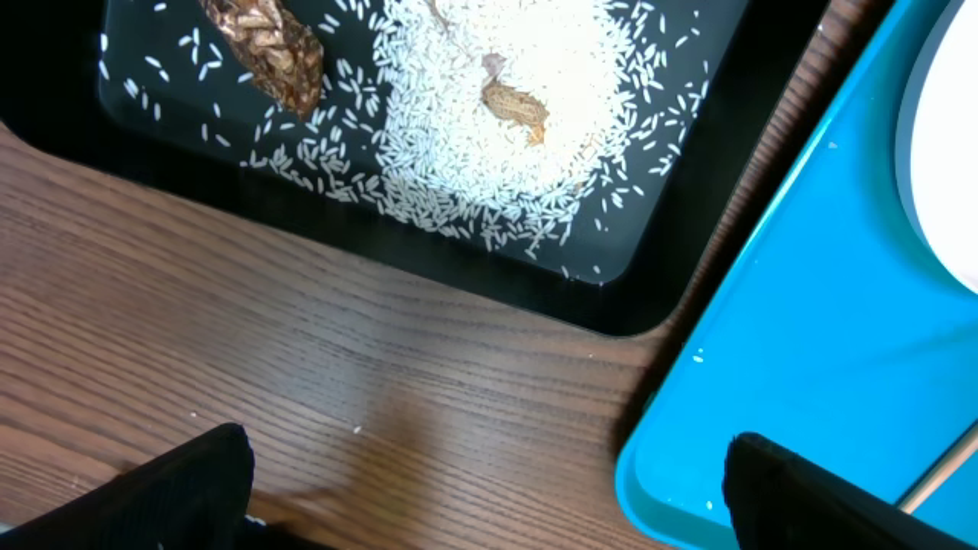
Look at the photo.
the brown scrap located at 514,106/the round pale plate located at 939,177 closer to jaws: The brown scrap.
the black tray located at 55,109 depth value: 18.9 centimetres.
the black tray located at 55,109 lateral position vs fingertips: 16.7 centimetres to the left.
